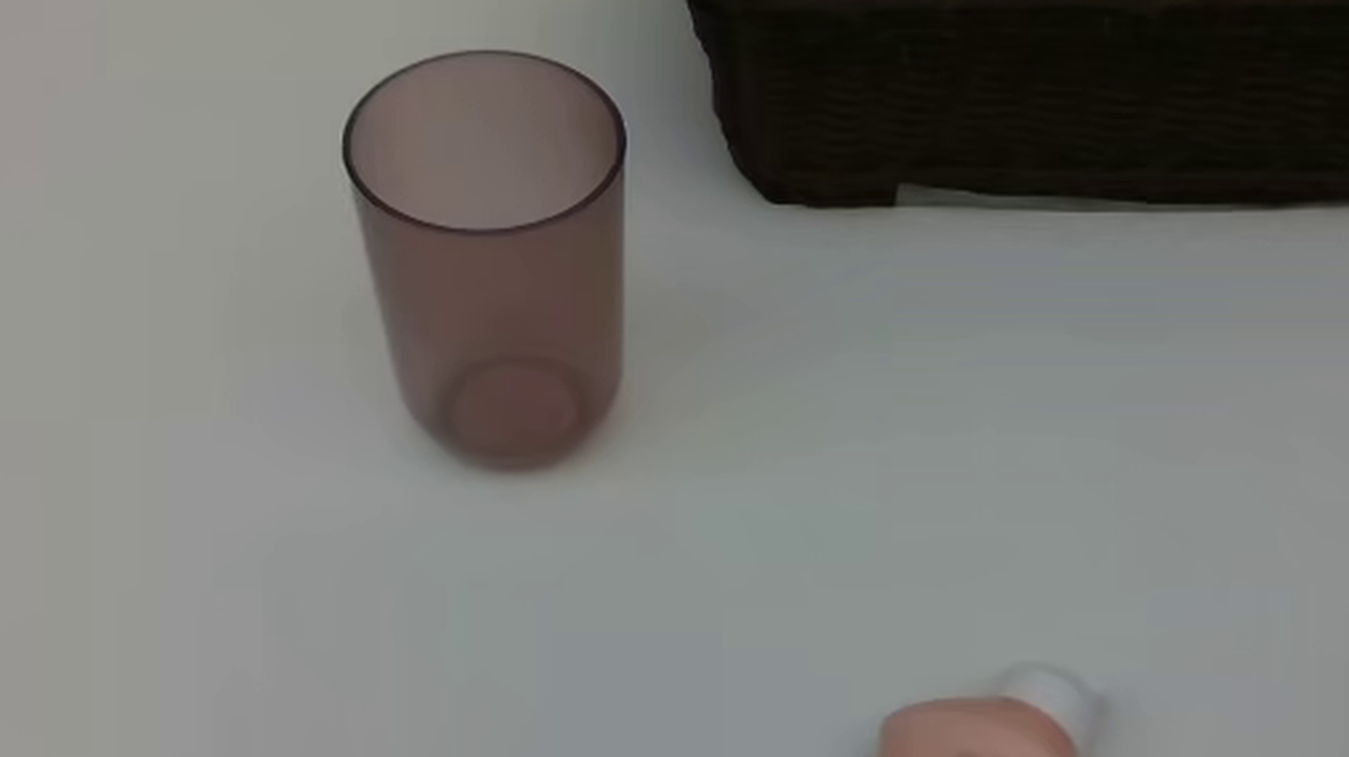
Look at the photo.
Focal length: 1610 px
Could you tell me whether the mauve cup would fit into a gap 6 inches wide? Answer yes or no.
Yes.

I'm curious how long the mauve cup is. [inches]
4.4 inches.

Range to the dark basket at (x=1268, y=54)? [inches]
18.6 inches.

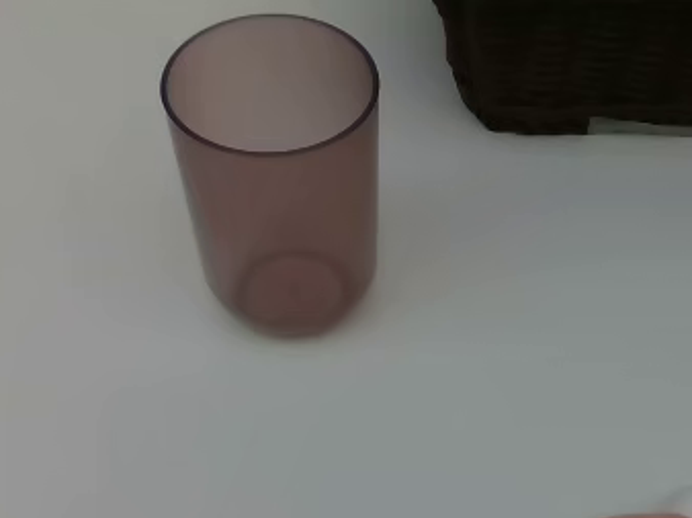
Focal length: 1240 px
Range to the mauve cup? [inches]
17.2 inches.

